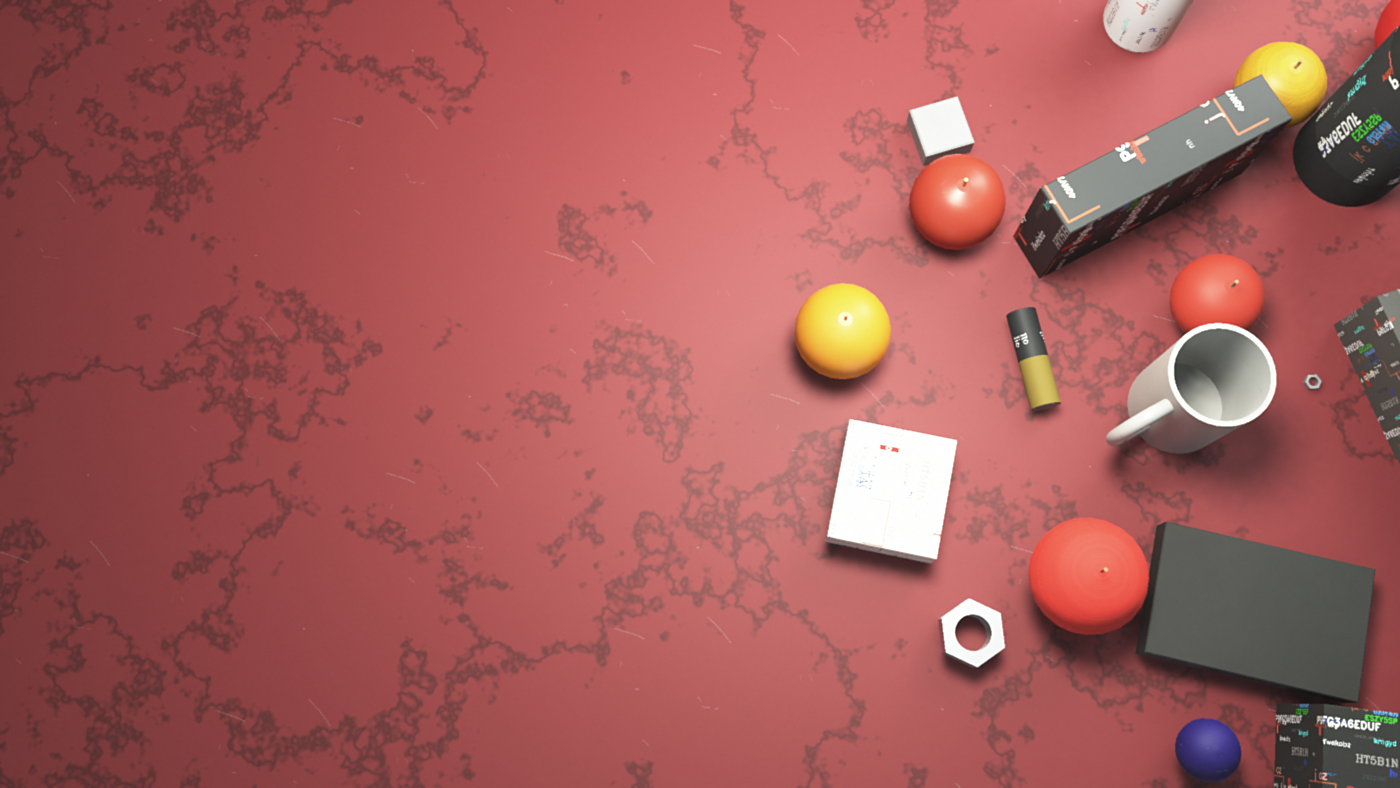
Q1. How much is the distance from the battery at 1033,359 to the ball at 1208,750? (Unit: millimeters) A rough figure will do.
A1. 275 millimetres

Q2. Depth ordering question: the surface at 567,292 in front of the ball at 1208,750 relative to the camera?
A2. No

Q3. Could you work out the distance between the box at 1256,612 and the surface at 147,367? (Unit: millimeters) A rough figure will do.
A3. 787 millimetres

Q4. Please tell me the depth of the surface at 147,367 as seen from the camera. (Unit: millimeters) A rough figure will do.
A4. 952 millimetres

Q5. How far off is the battery at 1033,359 from whoever took this picture? (Unit: millimeters) A rough figure will do.
A5. 906 millimetres

